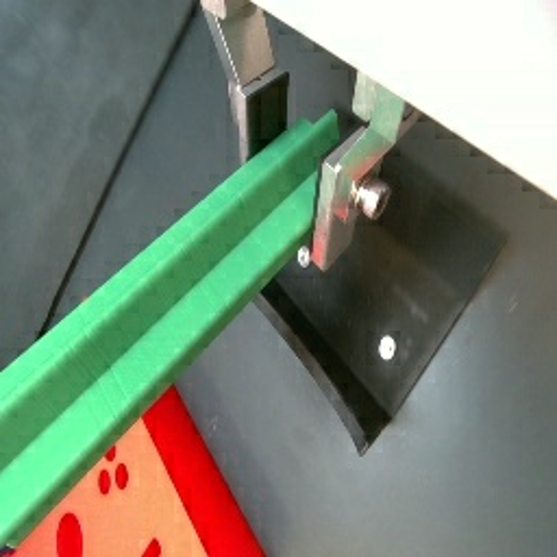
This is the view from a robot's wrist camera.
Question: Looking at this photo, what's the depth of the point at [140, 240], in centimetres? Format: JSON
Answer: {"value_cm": 34.8}

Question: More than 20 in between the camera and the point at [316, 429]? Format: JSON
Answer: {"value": false}

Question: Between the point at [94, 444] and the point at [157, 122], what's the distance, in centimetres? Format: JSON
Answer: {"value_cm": 30.6}

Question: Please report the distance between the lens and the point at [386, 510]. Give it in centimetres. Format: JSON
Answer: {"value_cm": 21.7}

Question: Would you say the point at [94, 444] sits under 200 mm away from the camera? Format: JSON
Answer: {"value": true}

